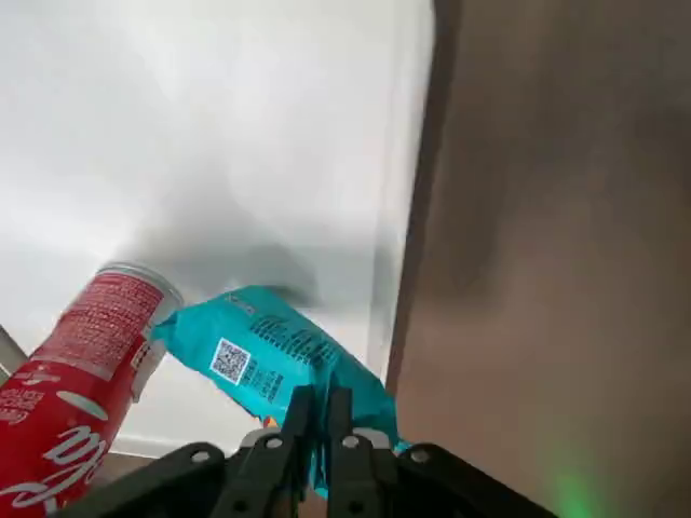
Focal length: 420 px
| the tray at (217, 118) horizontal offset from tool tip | Left by 43 mm |
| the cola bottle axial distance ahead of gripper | 23 mm |
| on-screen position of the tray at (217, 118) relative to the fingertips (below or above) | Above |
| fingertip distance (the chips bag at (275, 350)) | 28 mm |
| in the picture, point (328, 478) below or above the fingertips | Below |
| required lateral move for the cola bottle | Left |
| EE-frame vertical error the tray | Up by 109 mm |
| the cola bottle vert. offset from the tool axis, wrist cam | Up by 6 mm |
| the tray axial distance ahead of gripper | 22 mm |
